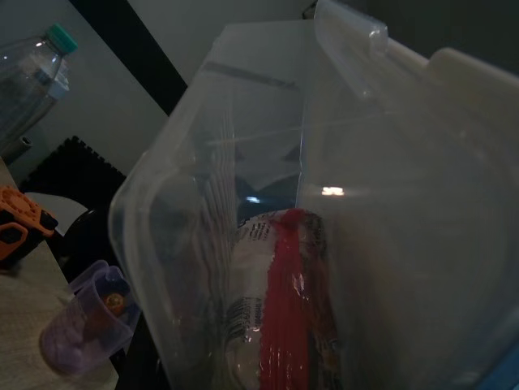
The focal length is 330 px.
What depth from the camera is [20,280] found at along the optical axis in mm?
455

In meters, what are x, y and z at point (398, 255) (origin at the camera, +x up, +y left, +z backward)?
(-0.027, -0.059, -0.142)

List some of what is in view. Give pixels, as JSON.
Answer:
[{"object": "clear wall", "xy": [203, 203]}, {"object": "red-and-white packet", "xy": [280, 316]}]

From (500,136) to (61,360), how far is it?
47.8 cm

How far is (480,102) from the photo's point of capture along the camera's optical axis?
0.360ft

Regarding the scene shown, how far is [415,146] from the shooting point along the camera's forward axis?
0.14 meters

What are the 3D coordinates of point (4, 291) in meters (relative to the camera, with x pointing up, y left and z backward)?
(-0.125, 0.334, -0.423)

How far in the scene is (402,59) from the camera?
13.5cm

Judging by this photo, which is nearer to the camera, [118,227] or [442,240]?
[118,227]

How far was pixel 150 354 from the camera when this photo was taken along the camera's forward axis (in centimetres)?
6.8

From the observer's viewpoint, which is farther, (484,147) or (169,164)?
(169,164)

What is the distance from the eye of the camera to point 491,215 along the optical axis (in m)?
0.11

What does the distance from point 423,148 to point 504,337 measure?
0.247ft

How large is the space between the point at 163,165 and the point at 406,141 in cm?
11.7

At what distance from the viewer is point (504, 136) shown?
106 millimetres

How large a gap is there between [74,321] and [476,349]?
16.96 inches

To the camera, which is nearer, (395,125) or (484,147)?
(484,147)

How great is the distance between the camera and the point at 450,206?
13.1cm
